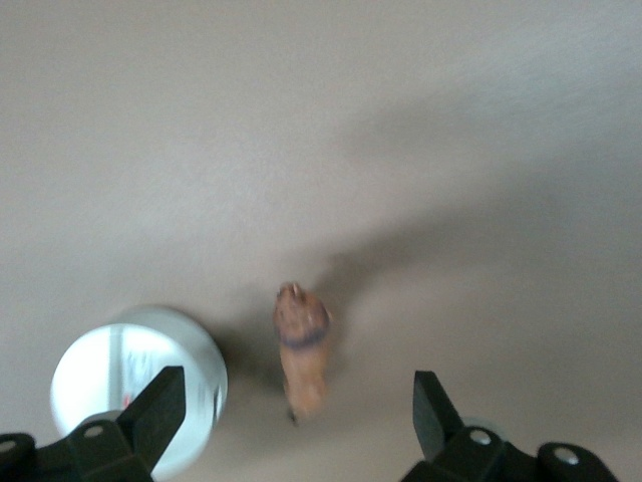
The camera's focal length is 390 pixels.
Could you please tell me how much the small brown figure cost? I'm sorry, but the photo doesn't show what the brown figure cost.
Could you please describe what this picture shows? The picture shows a small brown figure with a dark band around it and a round, shiny whitish object on a plain pale surface, with soft shadows and two black gripper fingers at the bottom edge.
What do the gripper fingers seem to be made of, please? They seem to be made of black plastic or coated metal, with silvery metal screws.
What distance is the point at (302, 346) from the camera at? 215 mm
